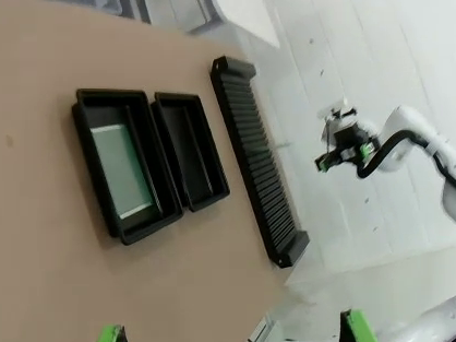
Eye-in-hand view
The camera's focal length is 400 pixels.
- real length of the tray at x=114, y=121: 187 mm
